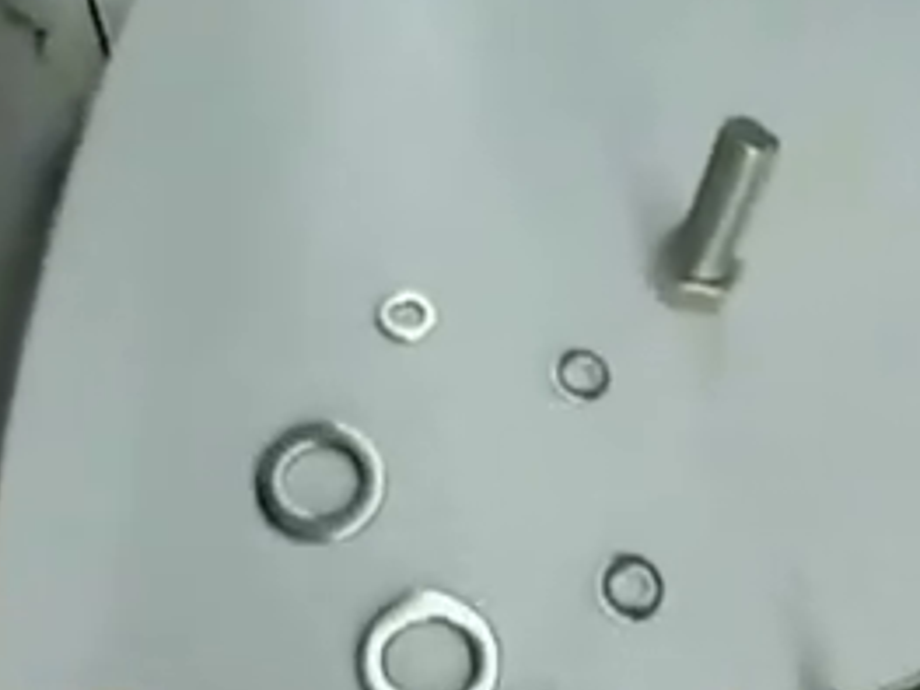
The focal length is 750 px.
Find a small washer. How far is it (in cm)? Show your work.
Position in the image: (421, 607)
Edges: (362, 660), (498, 660)
Size in the image = 498 - 362 = 136 px
Real size ≈ 3.4 cm
Distance = focal length * real size / size in the image = 750 * 3.4 / 136 = 18.8 cm
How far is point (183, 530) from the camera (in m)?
0.196
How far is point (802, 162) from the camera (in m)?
0.284
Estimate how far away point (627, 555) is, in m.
0.191
